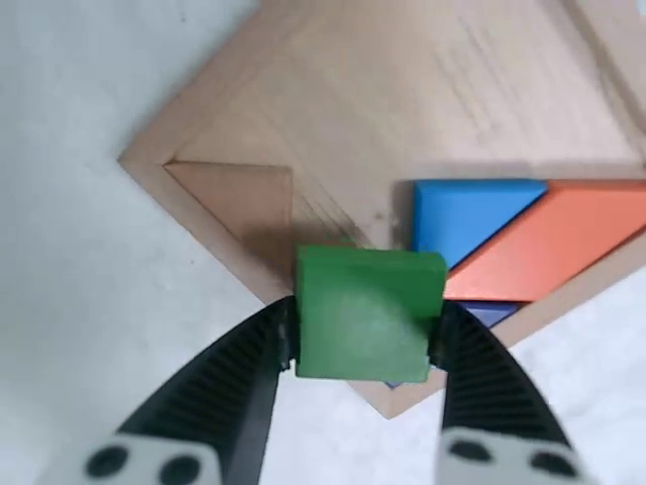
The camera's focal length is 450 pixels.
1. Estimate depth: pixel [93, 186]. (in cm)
13.2 centimeters
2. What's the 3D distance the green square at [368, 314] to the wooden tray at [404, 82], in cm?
6.1 centimeters
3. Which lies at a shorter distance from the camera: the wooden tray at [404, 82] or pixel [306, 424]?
the wooden tray at [404, 82]
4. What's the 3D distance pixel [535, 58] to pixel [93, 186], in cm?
12.6 centimeters
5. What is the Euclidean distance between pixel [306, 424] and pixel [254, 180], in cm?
9.3 centimeters
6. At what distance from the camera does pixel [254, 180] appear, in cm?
13.0 centimeters
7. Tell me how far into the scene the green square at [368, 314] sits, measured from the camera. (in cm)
11.7 centimeters
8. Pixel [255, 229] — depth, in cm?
13.6 centimeters
